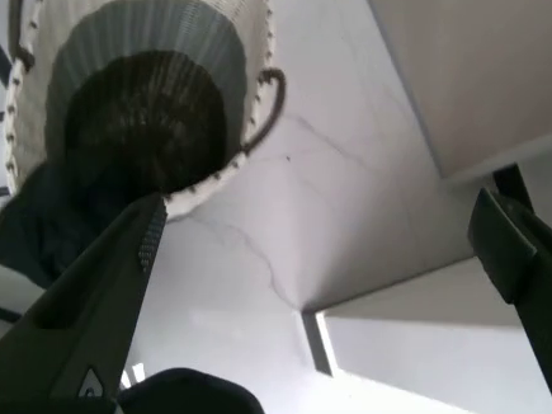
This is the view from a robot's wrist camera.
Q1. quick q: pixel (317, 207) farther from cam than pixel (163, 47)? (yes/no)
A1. Yes

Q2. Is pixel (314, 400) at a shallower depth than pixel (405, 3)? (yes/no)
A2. Yes

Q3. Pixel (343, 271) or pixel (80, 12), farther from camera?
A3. pixel (343, 271)

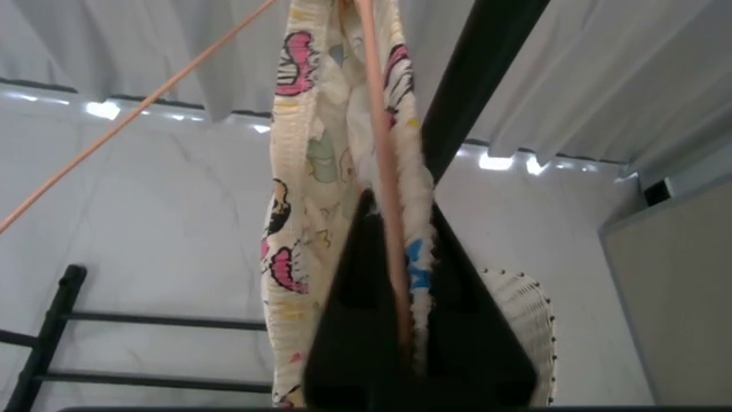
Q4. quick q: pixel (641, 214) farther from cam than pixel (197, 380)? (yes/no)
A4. Yes

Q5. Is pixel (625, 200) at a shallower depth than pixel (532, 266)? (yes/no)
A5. No

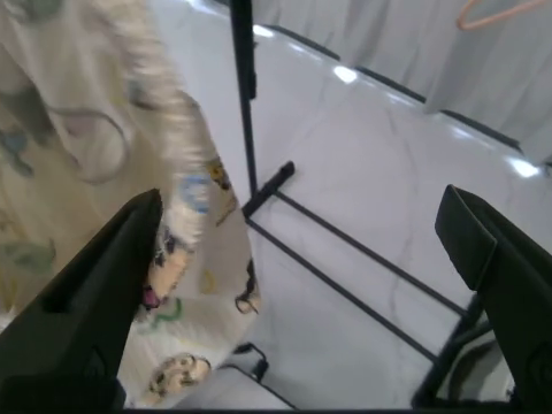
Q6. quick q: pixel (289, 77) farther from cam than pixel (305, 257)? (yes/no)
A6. Yes

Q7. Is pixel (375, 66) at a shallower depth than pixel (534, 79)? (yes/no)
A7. No

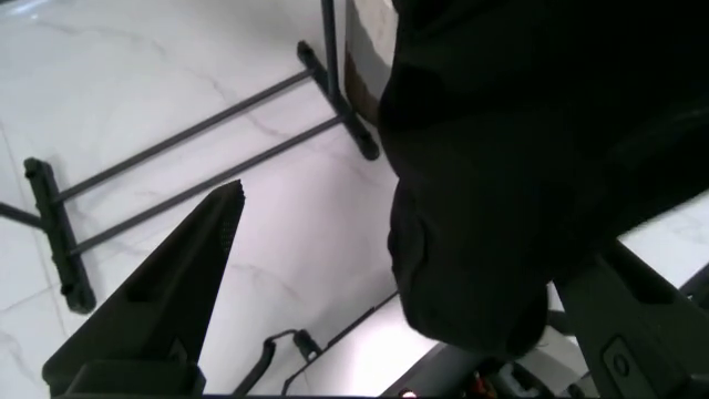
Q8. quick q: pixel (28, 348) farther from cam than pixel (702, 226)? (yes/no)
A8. No

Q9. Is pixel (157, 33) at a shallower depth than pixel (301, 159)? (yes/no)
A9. No

